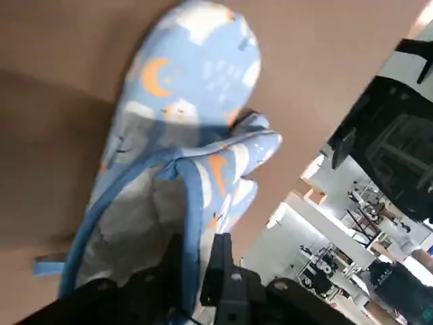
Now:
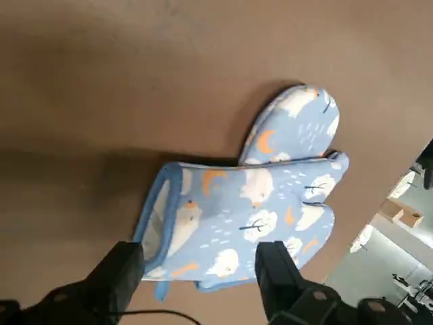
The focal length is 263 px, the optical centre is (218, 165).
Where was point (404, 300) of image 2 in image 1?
[307, 266]
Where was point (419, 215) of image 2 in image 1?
[324, 193]
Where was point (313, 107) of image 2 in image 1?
[226, 37]
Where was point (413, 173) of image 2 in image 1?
[322, 156]
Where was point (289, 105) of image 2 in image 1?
[191, 23]
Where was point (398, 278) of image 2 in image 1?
[304, 249]
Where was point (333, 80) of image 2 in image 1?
[255, 11]
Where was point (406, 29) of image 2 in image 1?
out of view
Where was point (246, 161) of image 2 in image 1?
[126, 105]
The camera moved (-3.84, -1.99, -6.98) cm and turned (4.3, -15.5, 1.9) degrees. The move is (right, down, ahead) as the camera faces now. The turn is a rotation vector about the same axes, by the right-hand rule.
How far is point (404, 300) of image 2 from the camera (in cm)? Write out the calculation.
Same point in image 1: (307, 266)
Lens distortion: small
With the camera's turn undone = (307, 266) rotated by (-4.3, 15.5, -1.9) degrees = (407, 302)
Shift in x = 407 − 404 = 3 px, too small to triangulate
Depth by eye ≈ 443.2 cm
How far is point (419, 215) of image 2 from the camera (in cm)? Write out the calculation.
Same point in image 1: (324, 193)
Lens distortion: small
With the camera's turn undone = (324, 193) rotated by (-4.3, 15.5, -1.9) degrees = (423, 214)
Shift in x = 423 − 419 = 4 px, too small to triangulate
Depth by eye ≈ 184.3 cm
